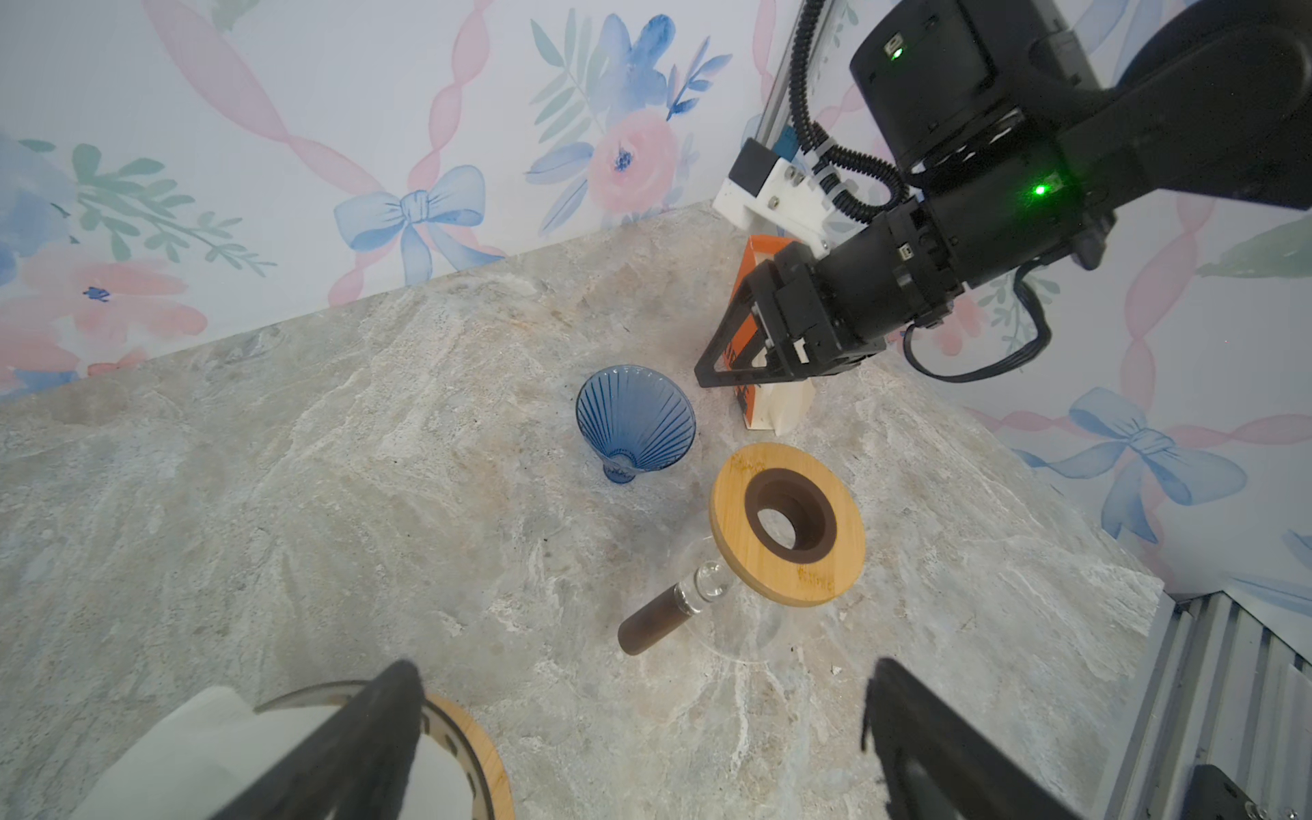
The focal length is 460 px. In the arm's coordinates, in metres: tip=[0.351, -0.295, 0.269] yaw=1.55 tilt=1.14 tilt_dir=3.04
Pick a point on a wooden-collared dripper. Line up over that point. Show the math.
Wooden-collared dripper: at (733, 509)
Spot straight below the gripper: (567, 769)
Error right in the image ≈ 0.083 m
Error up in the image ≈ 0.116 m
Image right, in the arm's axes = (cos(yaw), sin(yaw)) = (cos(1.55), sin(1.55)) = (0.021, 1.000)
Image up, in the arm's axes = (-sin(yaw), cos(yaw)) = (-1.000, 0.021)
Move = error right * image right + error up * image up = 0.083 * (0.021, 1.000) + 0.116 * (-1.000, 0.021) = (-0.114, 0.085) m
Goal = tip + move = (0.351, -0.295) + (-0.114, 0.085) = (0.237, -0.210) m
Distance to move = sqrt((-0.114)^2 + 0.085^2) = 0.142 m
Already lined up (within 0.02 m)? 0.142 >= 0.02, so no
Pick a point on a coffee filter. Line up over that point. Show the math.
Coffee filter: at (177, 753)
Spot straight below the gripper: (567, 769)
Error right in the image ≈ -0.121 m
Error up in the image ≈ -0.006 m (as if seen from straight overhead; perspective puts the point's pixel above the landing spot)
Image right, in the arm's axes = (cos(yaw), sin(yaw)) = (cos(1.55), sin(1.55)) = (0.021, 1.000)
Image up, in the arm's axes = (-sin(yaw), cos(yaw)) = (-1.000, 0.021)
Move = error right * image right + error up * image up = -0.121 * (0.021, 1.000) + (-0.006) * (-1.000, 0.021) = (0.003, -0.121) m
Goal = tip + move = (0.351, -0.295) + (0.003, -0.121) = (0.354, -0.416) m
Distance to move = sqrt(0.003^2 + (-0.121)^2) = 0.121 m
Already lined up (within 0.02 m)? 0.121 >= 0.02, so no
